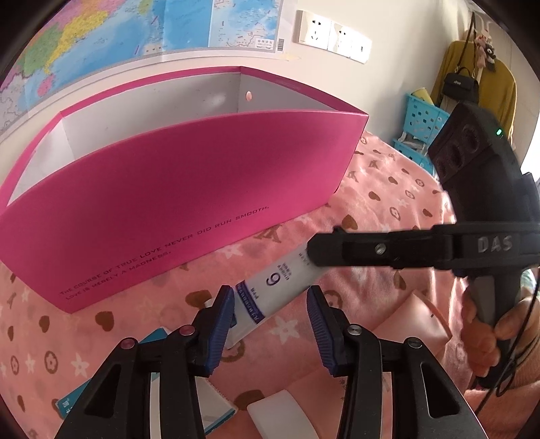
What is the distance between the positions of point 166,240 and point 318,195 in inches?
5.48

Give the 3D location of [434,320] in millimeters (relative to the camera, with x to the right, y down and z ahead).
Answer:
(140, 71, 127)

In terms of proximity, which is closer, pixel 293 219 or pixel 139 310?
pixel 139 310

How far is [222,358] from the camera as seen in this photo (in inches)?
4.39

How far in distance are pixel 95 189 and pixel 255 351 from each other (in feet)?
0.417

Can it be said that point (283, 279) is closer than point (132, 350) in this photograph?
No

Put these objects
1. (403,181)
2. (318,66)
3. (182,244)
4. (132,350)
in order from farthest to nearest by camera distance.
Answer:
1. (318,66)
2. (403,181)
3. (182,244)
4. (132,350)

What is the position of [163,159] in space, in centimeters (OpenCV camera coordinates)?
(-5.0, -3.7, 8.3)

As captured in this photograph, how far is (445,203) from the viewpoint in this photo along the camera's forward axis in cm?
25.5

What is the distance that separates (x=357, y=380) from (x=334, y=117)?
0.490 ft

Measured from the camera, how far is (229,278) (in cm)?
14.8

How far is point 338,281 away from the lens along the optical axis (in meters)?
0.156

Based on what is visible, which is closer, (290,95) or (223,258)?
(223,258)

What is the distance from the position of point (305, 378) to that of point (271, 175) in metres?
0.127

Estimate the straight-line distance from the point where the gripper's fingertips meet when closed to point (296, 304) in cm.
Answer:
2.5

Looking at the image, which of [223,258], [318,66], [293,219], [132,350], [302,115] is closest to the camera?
[132,350]

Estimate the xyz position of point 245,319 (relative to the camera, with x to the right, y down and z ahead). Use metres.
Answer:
(-0.015, 0.047, 0.113)

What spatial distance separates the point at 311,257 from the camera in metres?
0.111

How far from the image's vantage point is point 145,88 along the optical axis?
0.631 ft

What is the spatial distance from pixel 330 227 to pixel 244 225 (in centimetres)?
8.4

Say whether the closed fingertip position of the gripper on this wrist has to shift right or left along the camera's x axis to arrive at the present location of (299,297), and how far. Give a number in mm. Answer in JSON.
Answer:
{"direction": "right", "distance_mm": 21}

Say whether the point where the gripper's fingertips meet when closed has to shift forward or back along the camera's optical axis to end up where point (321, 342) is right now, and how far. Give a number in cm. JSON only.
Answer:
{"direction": "back", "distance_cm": 4.7}

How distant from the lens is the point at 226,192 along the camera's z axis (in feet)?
0.406

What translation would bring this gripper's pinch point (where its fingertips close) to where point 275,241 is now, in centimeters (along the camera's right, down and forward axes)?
(0.4, -3.1, 4.6)

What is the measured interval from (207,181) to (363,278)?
5.52 inches

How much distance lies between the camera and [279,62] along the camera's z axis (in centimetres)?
29.7

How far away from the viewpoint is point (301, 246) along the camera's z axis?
0.412ft
